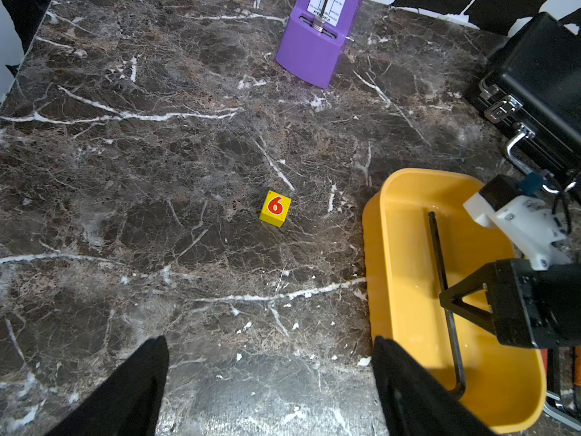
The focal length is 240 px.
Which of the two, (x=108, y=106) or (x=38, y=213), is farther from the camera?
(x=108, y=106)

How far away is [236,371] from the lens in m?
0.26

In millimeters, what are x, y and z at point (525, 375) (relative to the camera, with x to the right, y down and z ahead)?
(234, 147, 265)

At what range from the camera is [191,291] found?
267 millimetres

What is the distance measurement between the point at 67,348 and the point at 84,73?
1.040ft

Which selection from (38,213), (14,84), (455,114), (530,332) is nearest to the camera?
(530,332)

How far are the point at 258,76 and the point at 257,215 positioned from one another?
0.21 meters

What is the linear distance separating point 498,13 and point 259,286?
25.82 inches

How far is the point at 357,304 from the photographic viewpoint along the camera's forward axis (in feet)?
1.00

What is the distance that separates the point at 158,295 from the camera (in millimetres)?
258

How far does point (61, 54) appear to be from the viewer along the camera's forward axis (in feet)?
1.00

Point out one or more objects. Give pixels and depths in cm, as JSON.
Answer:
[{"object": "hex key", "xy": [438, 257], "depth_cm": 33.6}]

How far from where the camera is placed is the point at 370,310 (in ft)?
0.95

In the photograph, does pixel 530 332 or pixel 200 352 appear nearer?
pixel 530 332

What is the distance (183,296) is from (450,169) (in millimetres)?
415

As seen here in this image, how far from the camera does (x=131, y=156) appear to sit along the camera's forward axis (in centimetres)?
29.1

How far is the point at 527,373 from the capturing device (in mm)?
264

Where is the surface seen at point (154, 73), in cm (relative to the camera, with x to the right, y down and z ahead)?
(-19.2, -19.2, 32.8)
